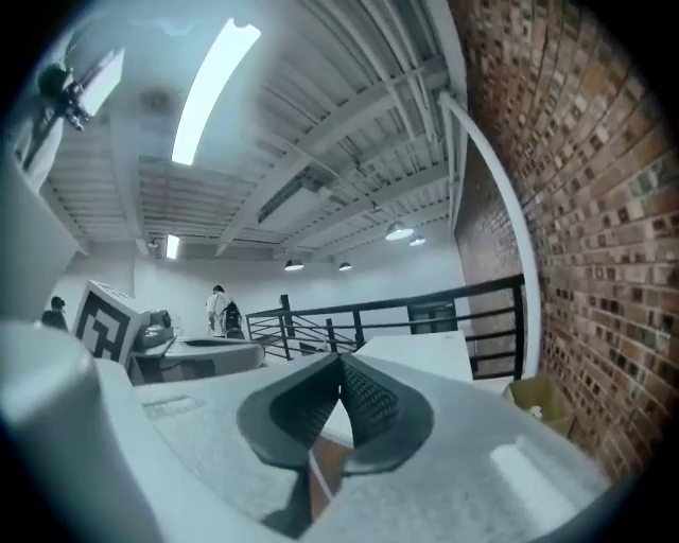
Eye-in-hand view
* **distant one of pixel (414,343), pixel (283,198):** pixel (283,198)
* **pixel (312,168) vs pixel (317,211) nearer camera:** pixel (312,168)
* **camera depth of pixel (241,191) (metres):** 2.24
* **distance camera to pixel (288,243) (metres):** 4.76
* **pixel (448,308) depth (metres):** 5.71
